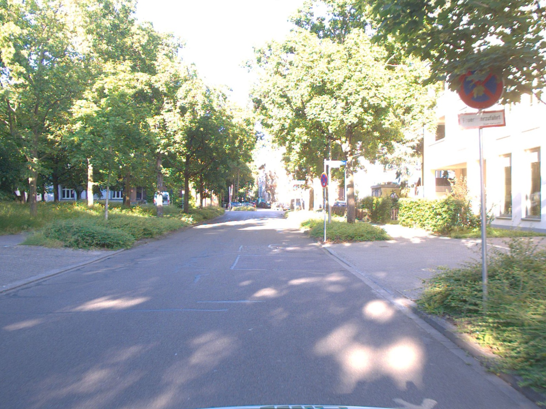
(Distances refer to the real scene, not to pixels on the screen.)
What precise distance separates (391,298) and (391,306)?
2.60 ft

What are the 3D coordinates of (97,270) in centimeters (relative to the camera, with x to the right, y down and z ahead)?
(-420, 150, 1318)

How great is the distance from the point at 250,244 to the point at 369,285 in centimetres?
1039

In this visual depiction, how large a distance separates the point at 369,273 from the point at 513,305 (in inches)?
253

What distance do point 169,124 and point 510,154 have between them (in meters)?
18.1

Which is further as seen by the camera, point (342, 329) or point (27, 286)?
point (27, 286)

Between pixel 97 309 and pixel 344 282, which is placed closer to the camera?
pixel 97 309

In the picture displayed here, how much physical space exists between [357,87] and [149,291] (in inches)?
481

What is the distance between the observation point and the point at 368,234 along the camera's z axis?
72.5 feet

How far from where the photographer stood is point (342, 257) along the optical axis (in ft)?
53.1

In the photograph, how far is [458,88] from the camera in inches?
268

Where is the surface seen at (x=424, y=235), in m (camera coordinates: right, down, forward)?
(6.41, 1.26, 23.36)

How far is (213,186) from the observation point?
187ft

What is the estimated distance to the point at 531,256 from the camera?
756 cm

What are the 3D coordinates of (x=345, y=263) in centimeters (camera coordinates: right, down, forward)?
(194, 150, 1466)

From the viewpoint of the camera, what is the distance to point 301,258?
15.6 meters

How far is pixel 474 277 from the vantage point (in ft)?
25.1

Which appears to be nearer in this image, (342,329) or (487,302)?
(487,302)

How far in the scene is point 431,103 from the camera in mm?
25282

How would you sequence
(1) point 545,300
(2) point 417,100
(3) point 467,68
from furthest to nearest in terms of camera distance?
1. (2) point 417,100
2. (3) point 467,68
3. (1) point 545,300

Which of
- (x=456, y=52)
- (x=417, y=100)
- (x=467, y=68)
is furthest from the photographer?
(x=417, y=100)

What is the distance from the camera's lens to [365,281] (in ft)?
36.3

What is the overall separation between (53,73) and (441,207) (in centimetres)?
2093
